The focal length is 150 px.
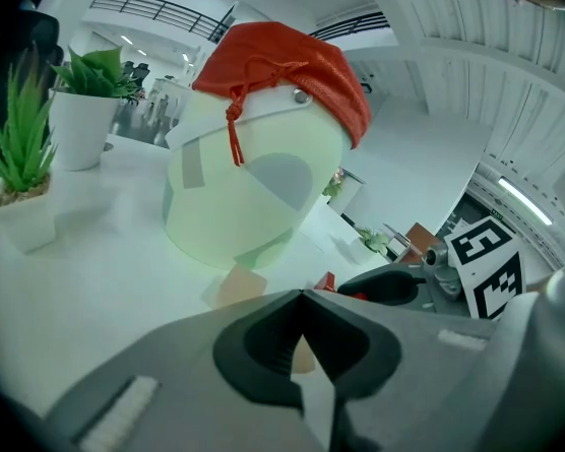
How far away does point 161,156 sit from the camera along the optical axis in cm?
25.2

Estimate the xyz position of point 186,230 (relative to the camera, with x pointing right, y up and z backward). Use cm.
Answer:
(-8.4, -0.4, -12.6)

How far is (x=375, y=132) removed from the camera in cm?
205.0

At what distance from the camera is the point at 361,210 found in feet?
7.496

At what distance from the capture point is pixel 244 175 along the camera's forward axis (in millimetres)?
99

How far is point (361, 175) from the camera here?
7.470 feet

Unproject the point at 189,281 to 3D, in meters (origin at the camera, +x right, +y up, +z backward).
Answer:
(-0.079, -0.048, -0.118)

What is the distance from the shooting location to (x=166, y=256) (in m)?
0.123

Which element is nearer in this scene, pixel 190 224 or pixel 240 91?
pixel 240 91

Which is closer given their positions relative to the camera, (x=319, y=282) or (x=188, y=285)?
(x=188, y=285)

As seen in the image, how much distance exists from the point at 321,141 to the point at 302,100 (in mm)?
33

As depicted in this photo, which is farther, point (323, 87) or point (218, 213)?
point (218, 213)

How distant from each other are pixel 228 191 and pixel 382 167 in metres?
2.655

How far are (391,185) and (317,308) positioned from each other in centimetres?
253.4

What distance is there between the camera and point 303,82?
67mm

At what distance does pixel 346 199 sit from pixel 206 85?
96.81 inches

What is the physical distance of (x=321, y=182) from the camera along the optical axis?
132 millimetres
